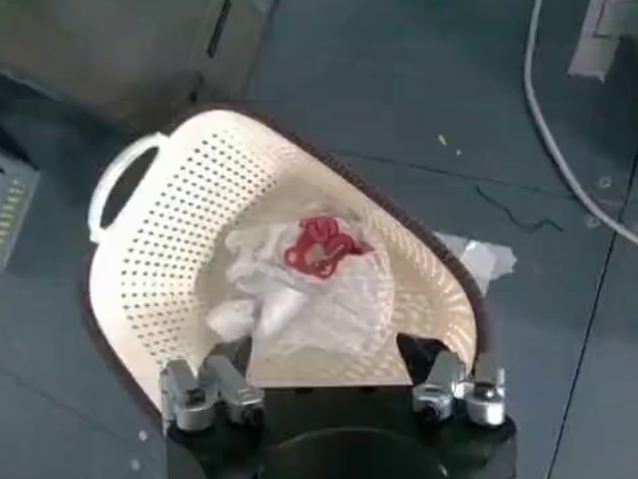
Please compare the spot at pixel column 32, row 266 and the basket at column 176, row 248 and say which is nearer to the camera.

The basket at column 176, row 248.

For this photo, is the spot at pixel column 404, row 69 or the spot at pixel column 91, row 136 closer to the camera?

The spot at pixel column 404, row 69.

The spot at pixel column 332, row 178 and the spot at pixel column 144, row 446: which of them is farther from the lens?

The spot at pixel column 144, row 446.

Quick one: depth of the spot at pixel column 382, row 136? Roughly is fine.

22 in.

